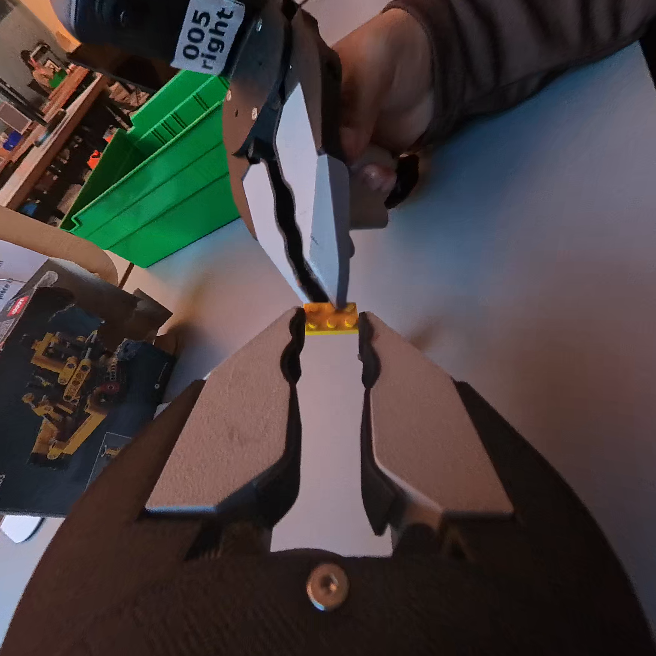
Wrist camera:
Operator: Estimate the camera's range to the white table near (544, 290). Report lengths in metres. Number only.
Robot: 0.179
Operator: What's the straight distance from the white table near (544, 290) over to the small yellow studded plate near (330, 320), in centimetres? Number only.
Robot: 11.6
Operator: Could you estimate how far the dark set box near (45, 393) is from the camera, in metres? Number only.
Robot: 0.240
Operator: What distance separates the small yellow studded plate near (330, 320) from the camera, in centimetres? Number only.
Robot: 15.0
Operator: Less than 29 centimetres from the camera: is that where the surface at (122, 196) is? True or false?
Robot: false
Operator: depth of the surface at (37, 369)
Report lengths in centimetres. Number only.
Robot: 24.0
